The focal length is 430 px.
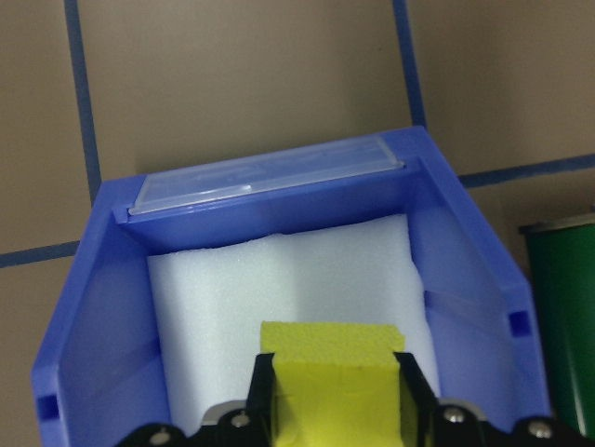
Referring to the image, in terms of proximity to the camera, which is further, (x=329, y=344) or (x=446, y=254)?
(x=446, y=254)

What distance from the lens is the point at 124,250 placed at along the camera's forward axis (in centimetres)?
24.8

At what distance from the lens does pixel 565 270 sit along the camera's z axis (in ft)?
0.784

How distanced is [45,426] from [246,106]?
228mm

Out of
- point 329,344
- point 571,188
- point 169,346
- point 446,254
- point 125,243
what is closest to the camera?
point 329,344

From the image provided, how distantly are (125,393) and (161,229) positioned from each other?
0.092 metres

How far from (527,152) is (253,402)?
0.280 meters

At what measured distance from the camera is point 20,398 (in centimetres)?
30.8

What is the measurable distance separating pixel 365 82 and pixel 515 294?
198 millimetres

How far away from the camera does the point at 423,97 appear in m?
0.313

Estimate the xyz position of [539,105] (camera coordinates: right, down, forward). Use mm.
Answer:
(174, -86, 312)

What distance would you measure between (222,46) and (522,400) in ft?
0.945

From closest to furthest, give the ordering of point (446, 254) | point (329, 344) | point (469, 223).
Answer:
point (329, 344) → point (469, 223) → point (446, 254)

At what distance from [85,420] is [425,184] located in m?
0.201

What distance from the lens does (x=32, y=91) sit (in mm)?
317

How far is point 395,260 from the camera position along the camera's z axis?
27.9cm

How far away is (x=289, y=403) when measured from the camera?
14.0 cm

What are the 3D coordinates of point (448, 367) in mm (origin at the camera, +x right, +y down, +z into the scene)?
(87, 84, 253)

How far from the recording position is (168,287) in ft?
0.914

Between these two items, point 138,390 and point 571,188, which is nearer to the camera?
point 138,390

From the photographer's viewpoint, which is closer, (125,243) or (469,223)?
(469,223)

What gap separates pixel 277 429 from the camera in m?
0.142

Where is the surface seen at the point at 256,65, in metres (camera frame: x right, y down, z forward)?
(-0.033, -0.116, 0.316)
